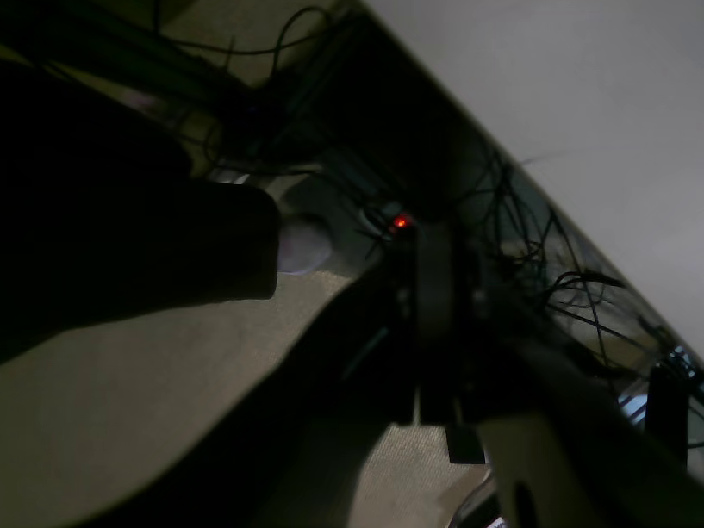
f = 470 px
How far away from the viewer does the spot at pixel column 617, row 265 sit in mm? Digits only.
Answer: 136
How far away from the viewer does the spot at pixel column 238, row 172 sit in mm? Digits only.
Answer: 897
How far away from the viewer does the spot at pixel column 582, row 170 sit in mm? Digits only.
Answer: 136
How far away from the viewer does the spot at pixel column 557, row 495 sit in mm? Digits only.
Answer: 59
How far away from the viewer does the spot at pixel column 680, row 65 sit in mm? Digits only.
Answer: 126
How far away from the viewer does the spot at pixel column 573, row 406 sit in mm? Digits only.
Answer: 63
How far is the spot at pixel column 680, row 65 away from the spot at pixel column 573, row 406 in mm? Digits only.
Answer: 121
depth of the spot at pixel column 543, row 165
Give it in mm. Digits only.
Answer: 139
